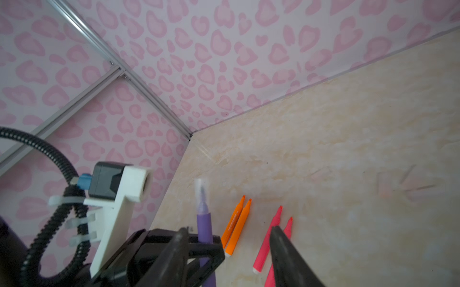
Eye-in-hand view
Query: For a time-of-flight sensor at the lens, would the pink-red pen near (264, 250) or the purple pen near (203, 214) return its echo earlier? Answer the pink-red pen near (264, 250) or the purple pen near (203, 214).
Result: the purple pen
Query: Is the statement 'the pink-red pen near (264, 250) is to the left of the gripper, as the camera sees it' false or true?
Result: false
